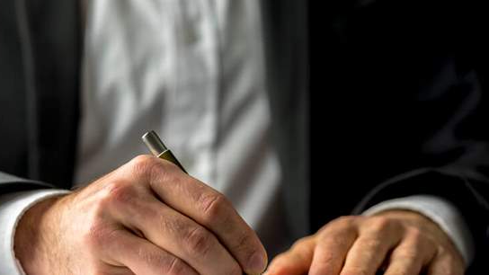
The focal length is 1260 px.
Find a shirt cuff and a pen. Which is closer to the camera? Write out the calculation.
Shirt cuff: at (437, 216), depth ≈ 81.4 cm
Pen: at (160, 148), depth ≈ 67.9 cm
Compare the depths: 67.9 < 81.4
Answer: pen
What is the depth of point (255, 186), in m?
0.906
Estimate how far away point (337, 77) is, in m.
0.946
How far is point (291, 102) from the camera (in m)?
0.903
